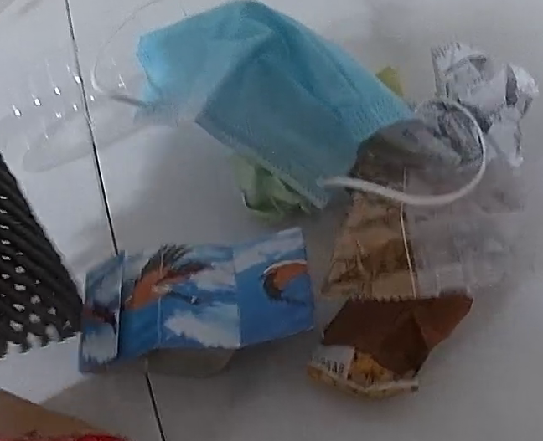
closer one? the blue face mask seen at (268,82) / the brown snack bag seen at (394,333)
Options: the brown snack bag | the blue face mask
the brown snack bag

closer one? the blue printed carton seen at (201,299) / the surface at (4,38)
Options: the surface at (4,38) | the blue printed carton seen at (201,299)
the blue printed carton seen at (201,299)

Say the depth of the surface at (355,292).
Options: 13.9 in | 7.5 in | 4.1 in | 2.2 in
7.5 in

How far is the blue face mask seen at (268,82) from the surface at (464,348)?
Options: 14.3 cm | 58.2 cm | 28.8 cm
14.3 cm

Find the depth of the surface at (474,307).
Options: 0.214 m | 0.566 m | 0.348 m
0.214 m

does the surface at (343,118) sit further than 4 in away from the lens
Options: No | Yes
Yes

